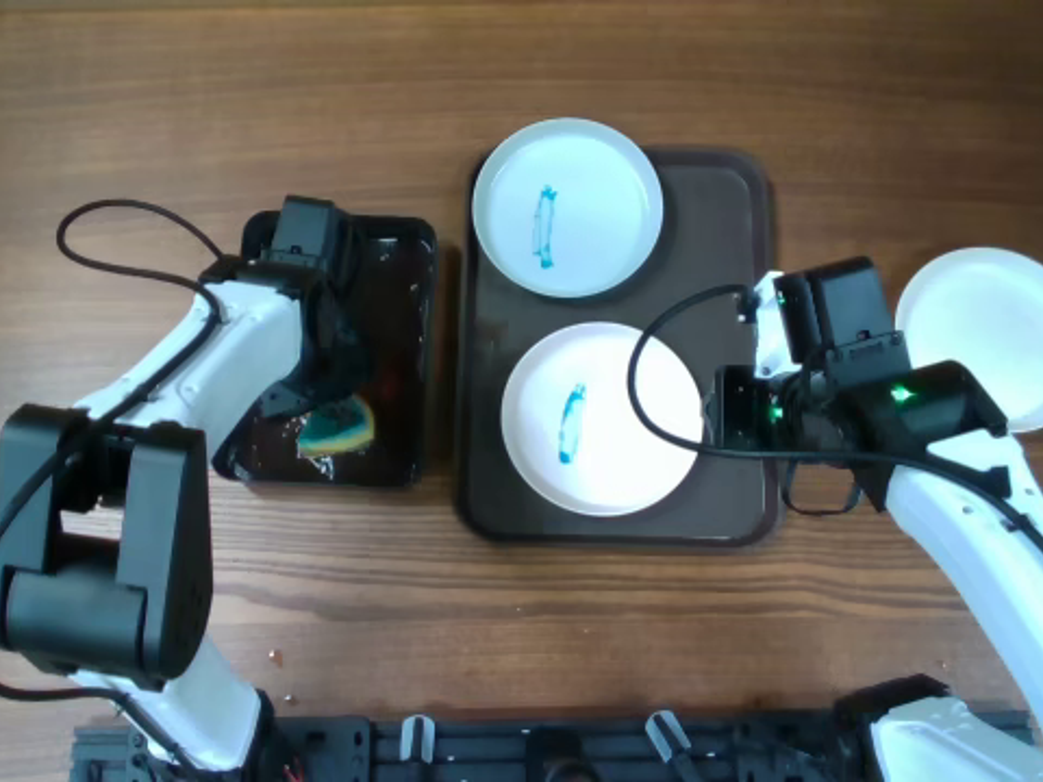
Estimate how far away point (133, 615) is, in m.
0.464
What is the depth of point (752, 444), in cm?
71.8
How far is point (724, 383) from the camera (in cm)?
71.9
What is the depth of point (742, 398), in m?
0.717
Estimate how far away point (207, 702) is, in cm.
60.6
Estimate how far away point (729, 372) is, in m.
0.714
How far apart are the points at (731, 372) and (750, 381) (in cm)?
1.7
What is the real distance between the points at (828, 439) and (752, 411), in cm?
14.2
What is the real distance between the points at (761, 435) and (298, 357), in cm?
33.3
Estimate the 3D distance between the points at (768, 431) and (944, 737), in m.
0.225
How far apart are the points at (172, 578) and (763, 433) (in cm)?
42.8
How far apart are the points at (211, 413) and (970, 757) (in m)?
0.478
